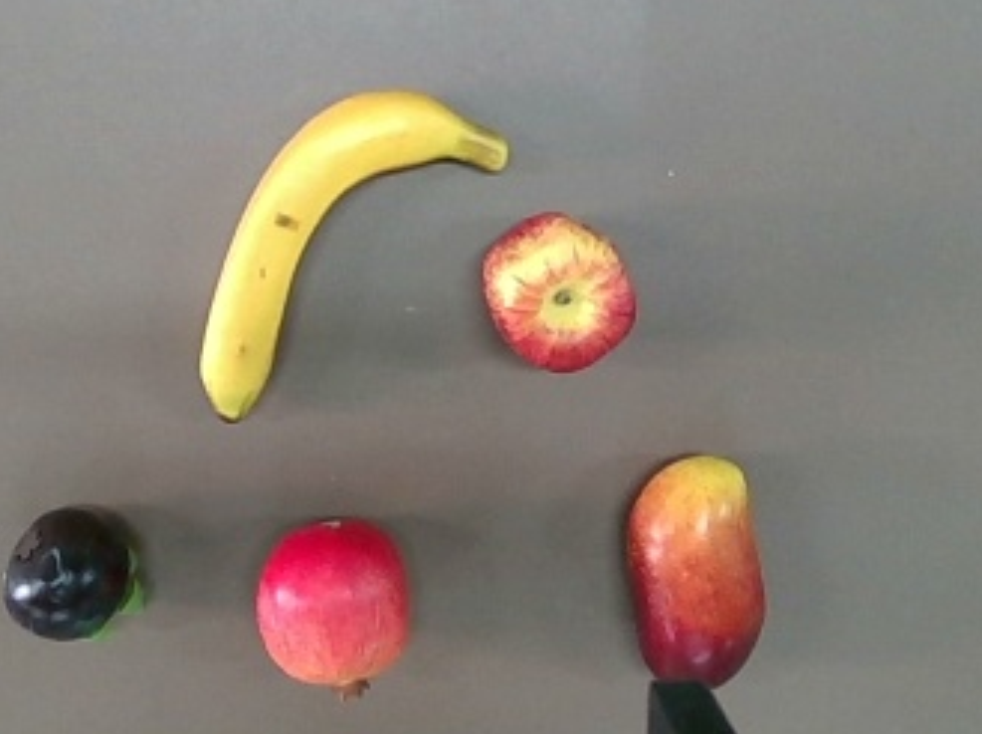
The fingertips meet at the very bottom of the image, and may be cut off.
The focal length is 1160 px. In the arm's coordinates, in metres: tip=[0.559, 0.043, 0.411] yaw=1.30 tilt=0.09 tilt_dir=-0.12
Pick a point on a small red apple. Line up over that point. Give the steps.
Small red apple: at (562, 287)
Going straight down, the gripper lands at: (357, 250)
Error right in the image ~ 0.093 m
Error up in the image ~ -0.009 m
Image right, in the arm's axes = (cos(yaw), sin(yaw)) = (cos(1.30), sin(1.30)) = (0.267, 0.964)
Image up, in the arm's axes = (-sin(yaw), cos(yaw)) = (-0.964, 0.267)
Move = error right * image right + error up * image up = 0.093 * (0.267, 0.964) + (-0.009) * (-0.964, 0.267) = (0.034, 0.087) m
Goal = tip + move = (0.559, 0.043) + (0.034, 0.087) = (0.593, 0.130) m
Distance to move = sqrt(0.034**2 + 0.087**2) = 0.093 m
Lined up to begin with (within 0.02 m)? 0.093 >= 0.02, so no
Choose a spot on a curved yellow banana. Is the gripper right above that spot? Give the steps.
Curved yellow banana: at (302, 231)
Going straight down, the gripper lands at: (357, 250)
Error right in the image ~ -0.025 m
Error up in the image ~ 0.015 m
Image right, in the arm's axes = (cos(yaw), sin(yaw)) = (cos(1.30), sin(1.30)) = (0.267, 0.964)
Image up, in the arm's axes = (-sin(yaw), cos(yaw)) = (-0.964, 0.267)
Move = error right * image right + error up * image up = -0.025 * (0.267, 0.964) + 0.015 * (-0.964, 0.267) = (-0.021, -0.020) m
Goal = tip + move = (0.559, 0.043) + (-0.021, -0.020) = (0.538, 0.023) m
Distance to move = sqrt((-0.021)**2 + (-0.020)**2) = 0.029 m
Lined up (within 0.02 m)? 0.029 >= 0.02, so no
